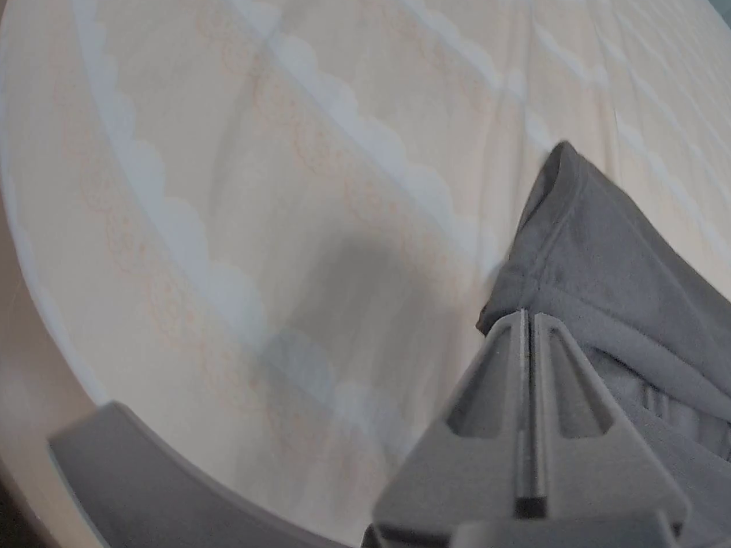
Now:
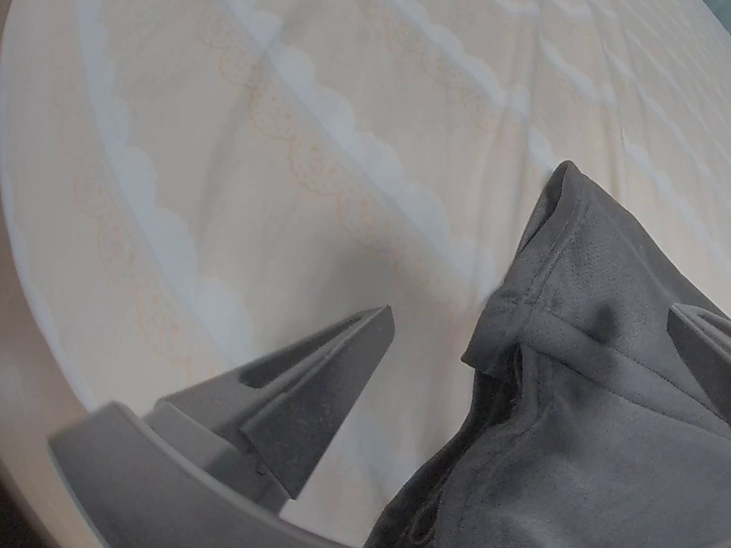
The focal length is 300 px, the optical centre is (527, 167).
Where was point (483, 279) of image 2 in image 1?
[486, 256]
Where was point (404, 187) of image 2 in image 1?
[408, 169]
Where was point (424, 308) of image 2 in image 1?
[431, 285]
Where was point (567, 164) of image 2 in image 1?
[564, 144]
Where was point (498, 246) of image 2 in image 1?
[500, 224]
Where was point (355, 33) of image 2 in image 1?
[354, 20]
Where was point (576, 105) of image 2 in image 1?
[571, 88]
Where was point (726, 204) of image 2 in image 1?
[718, 184]
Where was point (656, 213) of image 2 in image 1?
[650, 192]
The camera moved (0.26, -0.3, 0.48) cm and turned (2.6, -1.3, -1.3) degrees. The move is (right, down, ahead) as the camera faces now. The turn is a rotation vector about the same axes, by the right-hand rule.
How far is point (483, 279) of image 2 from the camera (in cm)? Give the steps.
In image 1: (486, 256)
Lens distortion: small
Without the rotation = (486, 256) rotated by (-2.6, 1.3, 1.3) degrees = (490, 270)
Disparity in y = 270 - 279 = -9 px, too small to triangulate
Depth by eye ≈ 11.6 cm
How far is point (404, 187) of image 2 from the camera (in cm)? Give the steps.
In image 1: (408, 169)
Lens distortion: small
Without the rotation = (408, 169) rotated by (-2.6, 1.3, 1.3) degrees = (416, 180)
Disparity in x = 416 - 404 = 12 px
Pixels from centre = 416 - 527 = -111 px
Depth = (focal length * move right - pixels from centre * move ahead) / disparity = (300 * 0.26 - (-111) * 0.48) / 12 = (78 - (-53.28)) / 12 = 131.28 / 12 = 10.9 cm
